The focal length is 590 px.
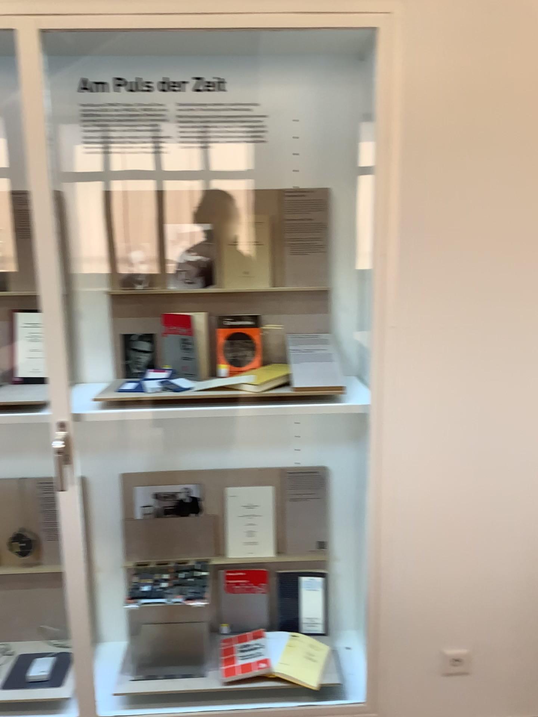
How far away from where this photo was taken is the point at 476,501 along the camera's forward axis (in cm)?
175

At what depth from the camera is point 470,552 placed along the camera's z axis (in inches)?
69.9

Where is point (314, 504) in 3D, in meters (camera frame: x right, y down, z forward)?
(0.16, 0.54, 2.09)

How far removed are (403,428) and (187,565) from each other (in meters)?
0.93

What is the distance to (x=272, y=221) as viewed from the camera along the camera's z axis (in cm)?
191

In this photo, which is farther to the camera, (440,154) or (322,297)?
(322,297)

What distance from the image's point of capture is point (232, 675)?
1890 mm

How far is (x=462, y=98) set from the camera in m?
1.52

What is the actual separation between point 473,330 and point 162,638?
1.55 metres

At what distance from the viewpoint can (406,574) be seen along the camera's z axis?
5.82 ft

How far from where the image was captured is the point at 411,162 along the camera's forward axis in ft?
5.08

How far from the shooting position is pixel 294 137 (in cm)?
189

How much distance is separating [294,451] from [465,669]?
86 cm

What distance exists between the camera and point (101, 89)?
182cm

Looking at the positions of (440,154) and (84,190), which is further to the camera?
(84,190)

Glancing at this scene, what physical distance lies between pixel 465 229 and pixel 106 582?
1682 millimetres

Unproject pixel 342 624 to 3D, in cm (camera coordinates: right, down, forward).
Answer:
(26, 97, 211)

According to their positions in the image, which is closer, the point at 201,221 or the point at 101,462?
the point at 201,221

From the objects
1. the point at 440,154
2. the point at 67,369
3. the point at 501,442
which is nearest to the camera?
the point at 440,154

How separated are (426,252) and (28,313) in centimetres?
120

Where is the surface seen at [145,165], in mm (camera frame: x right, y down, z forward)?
(-386, -586, 1878)

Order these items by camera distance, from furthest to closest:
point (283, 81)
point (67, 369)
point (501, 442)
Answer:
1. point (67, 369)
2. point (283, 81)
3. point (501, 442)

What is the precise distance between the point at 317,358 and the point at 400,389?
34 cm
